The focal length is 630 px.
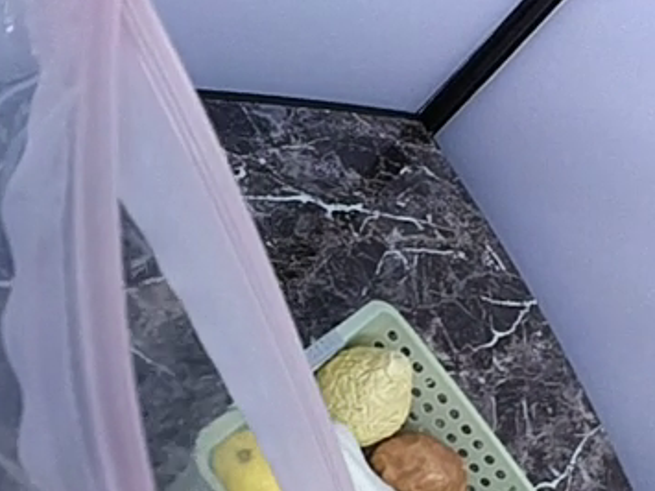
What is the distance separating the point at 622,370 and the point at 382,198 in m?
0.390

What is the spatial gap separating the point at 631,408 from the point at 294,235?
0.512 metres

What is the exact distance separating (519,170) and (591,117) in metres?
0.131

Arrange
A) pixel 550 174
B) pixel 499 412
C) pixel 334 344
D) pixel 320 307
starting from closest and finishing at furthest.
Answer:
pixel 334 344, pixel 320 307, pixel 499 412, pixel 550 174

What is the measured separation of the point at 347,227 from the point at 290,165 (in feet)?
0.281

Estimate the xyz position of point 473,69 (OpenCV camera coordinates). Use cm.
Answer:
(21.1, -25.0, 86.8)

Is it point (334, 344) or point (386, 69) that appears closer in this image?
point (334, 344)

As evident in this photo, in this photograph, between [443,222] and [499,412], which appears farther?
[443,222]

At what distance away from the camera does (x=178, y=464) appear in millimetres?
306

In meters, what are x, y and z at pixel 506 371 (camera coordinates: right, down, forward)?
(0.192, 0.129, 0.645)

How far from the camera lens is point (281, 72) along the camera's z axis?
69.7 cm

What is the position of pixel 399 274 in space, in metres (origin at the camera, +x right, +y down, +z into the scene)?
(0.072, 0.028, 0.633)

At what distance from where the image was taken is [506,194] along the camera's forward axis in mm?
878

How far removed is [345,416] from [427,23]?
1.740 ft

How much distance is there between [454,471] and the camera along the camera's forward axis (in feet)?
1.399

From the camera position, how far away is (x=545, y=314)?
2.751 feet

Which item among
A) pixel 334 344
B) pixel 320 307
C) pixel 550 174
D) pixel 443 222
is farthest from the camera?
pixel 550 174

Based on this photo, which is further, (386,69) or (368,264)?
(386,69)

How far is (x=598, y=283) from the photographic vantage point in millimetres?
784

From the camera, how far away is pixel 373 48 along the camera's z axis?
0.748m

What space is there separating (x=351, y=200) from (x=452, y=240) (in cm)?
14.9

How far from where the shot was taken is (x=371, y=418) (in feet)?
1.352

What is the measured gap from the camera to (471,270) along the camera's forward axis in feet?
2.355
